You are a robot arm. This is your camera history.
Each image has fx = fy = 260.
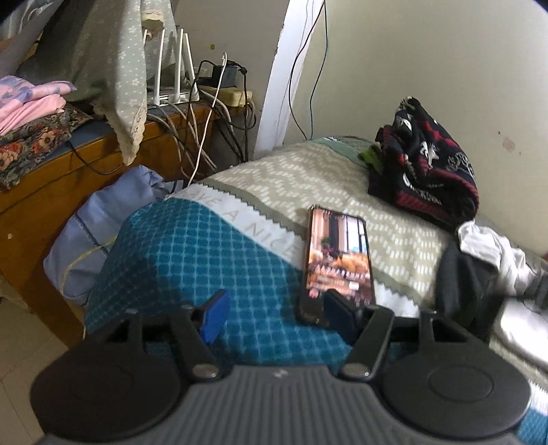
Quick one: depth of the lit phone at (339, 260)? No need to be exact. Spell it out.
twenty-eight centimetres

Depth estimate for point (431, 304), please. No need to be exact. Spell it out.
twenty-seven centimetres

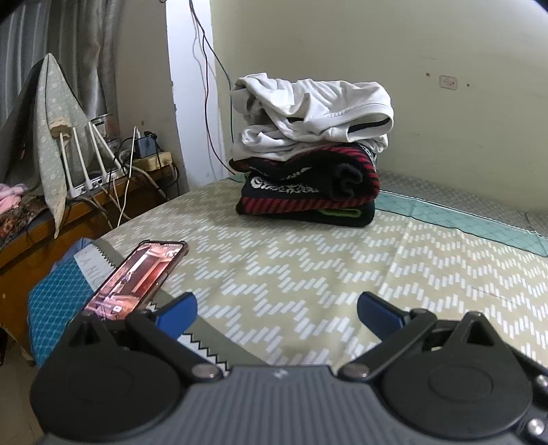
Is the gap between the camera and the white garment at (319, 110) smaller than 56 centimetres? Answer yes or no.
yes

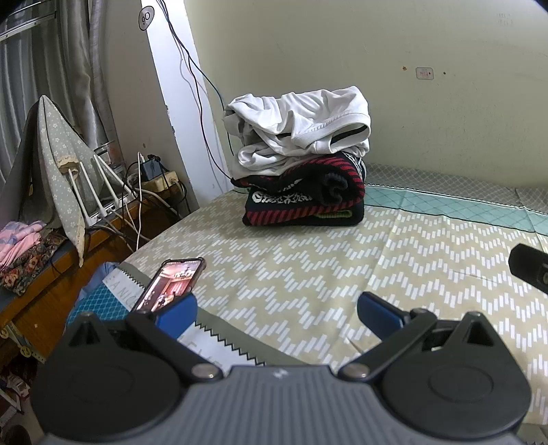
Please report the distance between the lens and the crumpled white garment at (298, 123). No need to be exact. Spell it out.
thirty-four centimetres

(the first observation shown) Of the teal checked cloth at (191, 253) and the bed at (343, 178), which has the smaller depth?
the teal checked cloth

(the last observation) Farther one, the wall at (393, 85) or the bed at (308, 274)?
the wall

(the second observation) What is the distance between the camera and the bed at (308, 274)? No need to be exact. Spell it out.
twenty-four centimetres

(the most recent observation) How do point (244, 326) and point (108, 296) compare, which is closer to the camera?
point (244, 326)

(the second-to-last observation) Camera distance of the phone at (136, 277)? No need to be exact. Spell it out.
twenty-four centimetres

